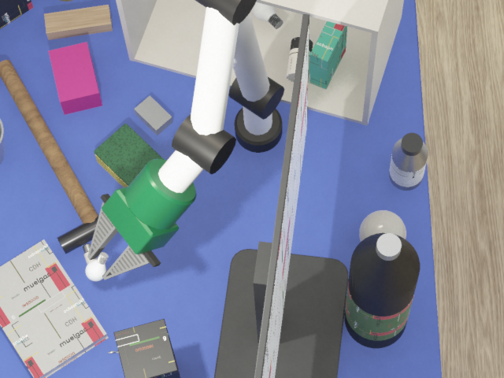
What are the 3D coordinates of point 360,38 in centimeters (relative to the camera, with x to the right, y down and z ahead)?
(16.5, -22.9, 221.1)

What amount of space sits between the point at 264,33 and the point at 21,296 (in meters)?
0.545

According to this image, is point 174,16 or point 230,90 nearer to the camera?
point 230,90

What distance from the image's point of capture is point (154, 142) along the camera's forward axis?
2.165 metres

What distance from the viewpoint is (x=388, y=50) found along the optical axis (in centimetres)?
216.6

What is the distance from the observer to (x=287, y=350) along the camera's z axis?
2.031 meters

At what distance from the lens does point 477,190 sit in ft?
9.995

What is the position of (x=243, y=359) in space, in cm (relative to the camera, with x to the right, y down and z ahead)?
(-1.2, 23.8, 202.8)

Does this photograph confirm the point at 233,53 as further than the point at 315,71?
No

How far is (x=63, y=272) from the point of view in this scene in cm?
207.2

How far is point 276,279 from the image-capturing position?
5.344ft

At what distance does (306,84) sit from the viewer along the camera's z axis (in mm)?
1857

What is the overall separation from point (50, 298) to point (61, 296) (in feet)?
0.052

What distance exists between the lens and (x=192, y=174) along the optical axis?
1.771 m

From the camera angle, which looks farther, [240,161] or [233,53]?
[240,161]

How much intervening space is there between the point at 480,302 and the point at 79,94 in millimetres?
1143

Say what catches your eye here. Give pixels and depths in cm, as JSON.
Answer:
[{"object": "bottle", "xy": [380, 289], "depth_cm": 181.4}, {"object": "sponge", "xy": [124, 155], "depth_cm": 211.6}]

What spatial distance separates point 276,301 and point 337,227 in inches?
16.51
